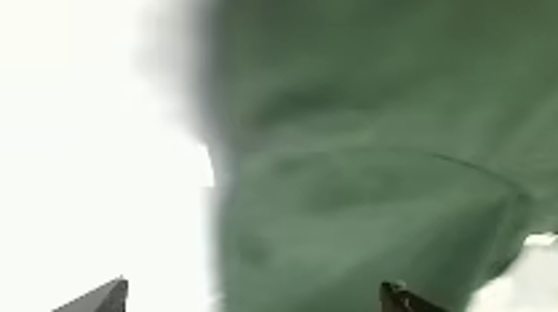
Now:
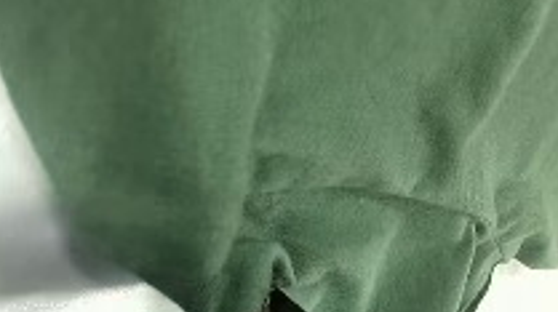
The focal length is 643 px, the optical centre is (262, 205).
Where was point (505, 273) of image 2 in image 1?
[536, 249]
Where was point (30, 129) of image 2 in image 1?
[231, 83]
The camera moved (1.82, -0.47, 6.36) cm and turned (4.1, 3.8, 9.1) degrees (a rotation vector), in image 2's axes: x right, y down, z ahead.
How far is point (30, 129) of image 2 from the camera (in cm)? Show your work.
In image 1: (231, 83)
Lens distortion: small
With the camera's turn undone = (231, 83) rotated by (-4.1, -3.8, -9.1) degrees = (174, 139)
Parallax in x = 174 − 30 = 144 px
Pixels from centre = 174 − 262 = -88 px
Depth = (focal length × move right − pixels from centre × move ahead) ÷ parallax = (643 × 1.82 − (-88) × 6.36) ÷ 144 = (1170.26 − (-559.68)) ÷ 144 = 1729.94 ÷ 144 = 12.0 cm
